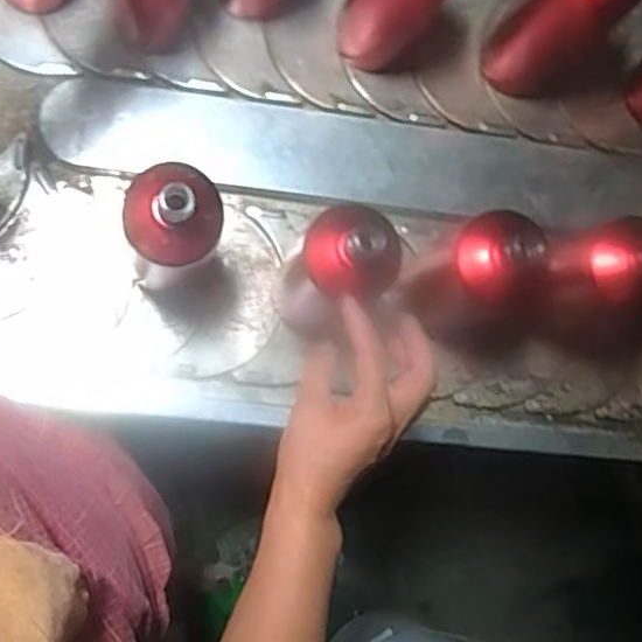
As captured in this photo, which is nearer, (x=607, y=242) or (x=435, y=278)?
(x=607, y=242)

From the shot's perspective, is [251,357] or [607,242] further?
[251,357]

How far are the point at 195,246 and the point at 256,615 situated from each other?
0.905 feet

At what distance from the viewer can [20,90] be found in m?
0.711

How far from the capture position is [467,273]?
62.9cm

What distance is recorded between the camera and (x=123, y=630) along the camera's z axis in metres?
0.322

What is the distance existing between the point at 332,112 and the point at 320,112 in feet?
0.040

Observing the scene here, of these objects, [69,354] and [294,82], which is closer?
[69,354]

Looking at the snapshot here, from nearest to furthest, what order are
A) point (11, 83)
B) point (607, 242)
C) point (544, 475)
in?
1. point (607, 242)
2. point (11, 83)
3. point (544, 475)

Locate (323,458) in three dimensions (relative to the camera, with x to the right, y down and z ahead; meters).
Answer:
(0.001, 0.089, 0.457)

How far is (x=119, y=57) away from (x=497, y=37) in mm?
387

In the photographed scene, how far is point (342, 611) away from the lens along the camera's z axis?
1.419 meters

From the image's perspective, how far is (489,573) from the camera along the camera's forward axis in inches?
57.09

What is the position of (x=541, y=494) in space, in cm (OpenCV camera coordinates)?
(42.1, 34.1, 142.5)

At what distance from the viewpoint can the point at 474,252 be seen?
2.024 feet

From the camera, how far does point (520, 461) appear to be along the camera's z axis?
1426mm

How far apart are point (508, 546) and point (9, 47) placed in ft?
4.041

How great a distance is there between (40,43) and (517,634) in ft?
4.680

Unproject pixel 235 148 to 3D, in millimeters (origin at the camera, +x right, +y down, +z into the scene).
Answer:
(-90, -172, 743)

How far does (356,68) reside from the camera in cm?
79.9

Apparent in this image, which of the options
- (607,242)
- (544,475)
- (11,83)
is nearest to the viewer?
(607,242)

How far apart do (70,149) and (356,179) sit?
289 millimetres

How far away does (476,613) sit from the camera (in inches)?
57.51
